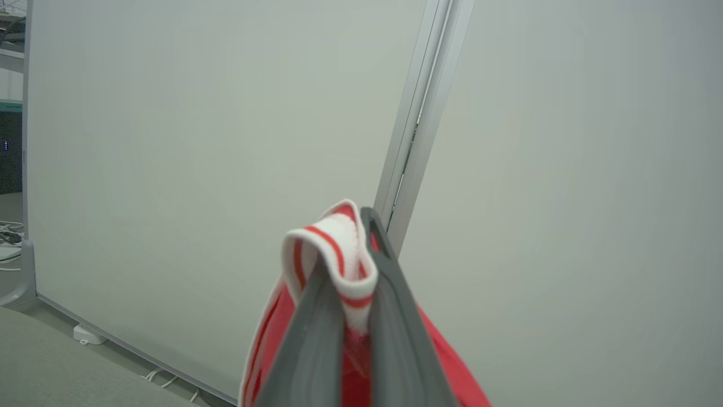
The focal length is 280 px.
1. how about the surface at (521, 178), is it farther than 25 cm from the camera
yes
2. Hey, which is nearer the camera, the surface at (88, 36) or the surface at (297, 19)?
the surface at (297, 19)
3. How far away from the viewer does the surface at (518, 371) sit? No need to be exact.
50 cm
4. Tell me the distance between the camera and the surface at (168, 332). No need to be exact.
66 cm
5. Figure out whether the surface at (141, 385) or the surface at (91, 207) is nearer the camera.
the surface at (141, 385)
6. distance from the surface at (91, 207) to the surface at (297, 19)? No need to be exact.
67 cm
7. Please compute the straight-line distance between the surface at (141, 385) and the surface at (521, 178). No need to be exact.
64 cm
